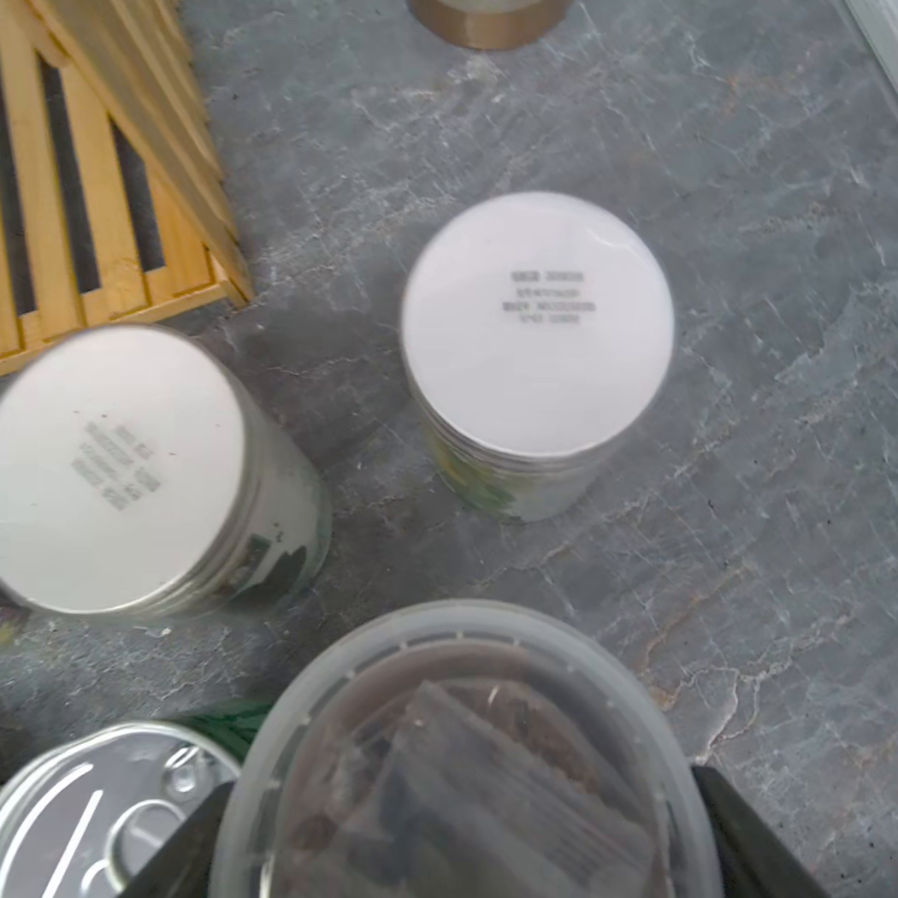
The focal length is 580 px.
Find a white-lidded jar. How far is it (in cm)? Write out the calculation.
Position in the image: (535, 304)
Edge pixels: (415, 263), (631, 426)
Apparent span = sqrt((631 - 415)^2 + (426 - 263)^2) = 271 px
Actual span: about 8.4 cm
Depth = focal length * actual span / apparent span = 580 * 8.4 / 271 = 18.0 cm
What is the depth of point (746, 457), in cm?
26.9
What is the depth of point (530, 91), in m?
0.320
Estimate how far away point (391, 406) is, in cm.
28.2
